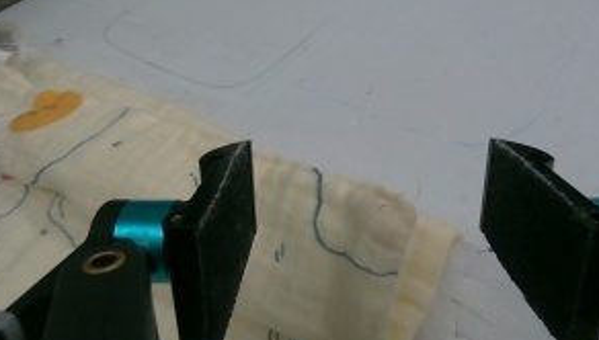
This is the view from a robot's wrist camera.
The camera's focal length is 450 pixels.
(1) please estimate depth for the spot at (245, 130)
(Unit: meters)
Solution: About 0.218 m
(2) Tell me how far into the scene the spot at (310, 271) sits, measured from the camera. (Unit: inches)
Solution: About 5.6 in
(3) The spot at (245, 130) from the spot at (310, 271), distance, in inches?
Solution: About 3.8 in
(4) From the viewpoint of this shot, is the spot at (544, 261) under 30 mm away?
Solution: No
